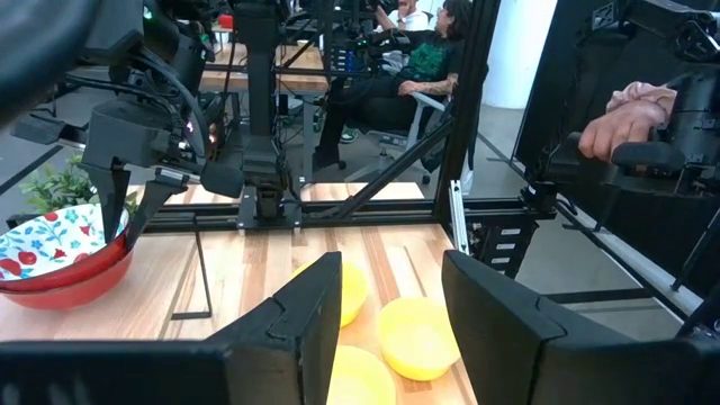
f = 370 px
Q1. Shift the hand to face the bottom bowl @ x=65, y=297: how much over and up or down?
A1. 0.266 m left and 0.125 m down to line up with the bottom bowl @ x=65, y=297.

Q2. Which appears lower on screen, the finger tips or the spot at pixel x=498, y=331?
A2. The spot at pixel x=498, y=331 is lower in the frame.

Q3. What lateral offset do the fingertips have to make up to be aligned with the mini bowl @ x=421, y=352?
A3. From here, 0.070 m right.

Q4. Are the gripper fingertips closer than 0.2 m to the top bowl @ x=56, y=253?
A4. no

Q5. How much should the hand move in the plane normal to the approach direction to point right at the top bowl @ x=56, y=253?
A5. The alignment correction needed for the top bowl @ x=56, y=253 in gripper coordinates is 0.324 m left and 0.116 m down.

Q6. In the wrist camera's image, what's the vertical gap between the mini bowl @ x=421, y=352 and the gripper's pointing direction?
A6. 0.305 m down in the tool frame.

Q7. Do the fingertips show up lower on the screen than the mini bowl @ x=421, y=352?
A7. No.

